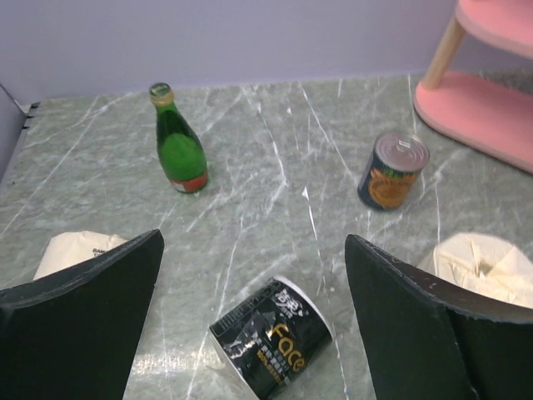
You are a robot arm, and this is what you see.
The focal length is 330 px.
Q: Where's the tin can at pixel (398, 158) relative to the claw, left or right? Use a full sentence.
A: Relative to my fingers, the tin can at pixel (398, 158) is on my right.
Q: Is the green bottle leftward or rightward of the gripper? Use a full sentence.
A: Aligning the TCP with the green bottle requires a shift to the left.
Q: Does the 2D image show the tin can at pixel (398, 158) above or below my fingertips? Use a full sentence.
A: In the 2D image, the tin can at pixel (398, 158) is above the fingertips.
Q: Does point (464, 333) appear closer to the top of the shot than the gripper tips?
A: Nope.
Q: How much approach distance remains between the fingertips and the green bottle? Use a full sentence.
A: For the fingertips to be even with the green bottle, the arm must advance 0.263 meters.
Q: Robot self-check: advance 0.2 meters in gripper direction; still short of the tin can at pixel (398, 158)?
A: yep
